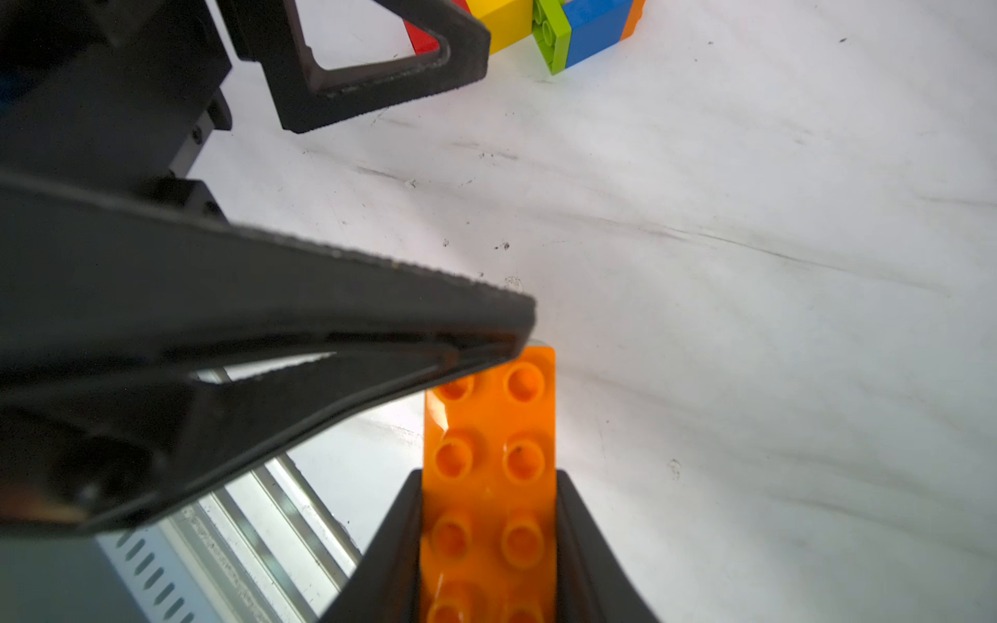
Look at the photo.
Input: Quick one: fingertip distance to the lego seen at (489, 476)?
Output: Right now, the lego seen at (489, 476) is 2.2 centimeters from the gripper tips.
